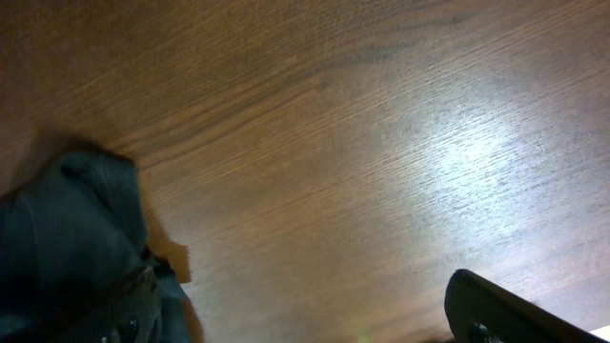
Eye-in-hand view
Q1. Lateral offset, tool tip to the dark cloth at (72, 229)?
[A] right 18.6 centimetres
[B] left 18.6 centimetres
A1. [B] left 18.6 centimetres

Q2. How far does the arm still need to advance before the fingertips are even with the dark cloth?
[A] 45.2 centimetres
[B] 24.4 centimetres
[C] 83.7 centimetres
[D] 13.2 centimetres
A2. [D] 13.2 centimetres

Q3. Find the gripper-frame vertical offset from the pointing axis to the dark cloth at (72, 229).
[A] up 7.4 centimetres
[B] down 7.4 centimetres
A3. [B] down 7.4 centimetres

